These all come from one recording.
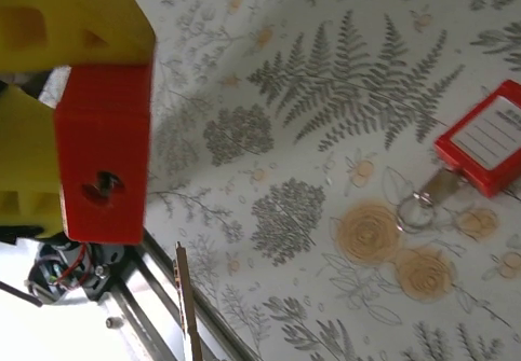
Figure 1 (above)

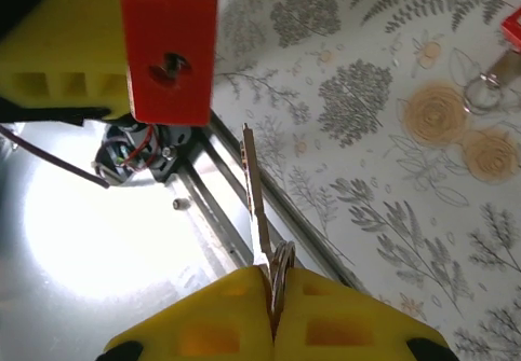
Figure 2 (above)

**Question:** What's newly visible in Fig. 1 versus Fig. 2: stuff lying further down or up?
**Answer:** Up.

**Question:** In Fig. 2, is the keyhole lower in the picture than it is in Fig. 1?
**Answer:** No.

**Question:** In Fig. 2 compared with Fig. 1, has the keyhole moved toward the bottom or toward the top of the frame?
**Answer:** Toward the top.

